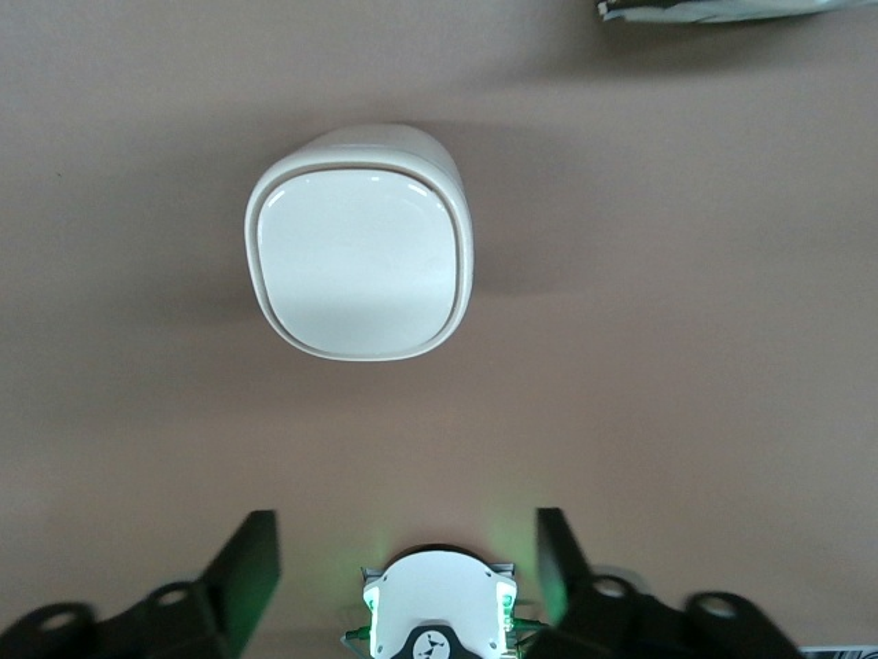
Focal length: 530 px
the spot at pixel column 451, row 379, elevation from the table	0.00 metres.
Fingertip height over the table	0.32 metres.
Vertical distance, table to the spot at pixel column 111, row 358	0.00 metres.
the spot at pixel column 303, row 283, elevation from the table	0.14 metres.
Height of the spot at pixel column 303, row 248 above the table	0.14 metres.
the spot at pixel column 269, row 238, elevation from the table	0.14 metres.
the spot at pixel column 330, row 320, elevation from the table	0.14 metres.
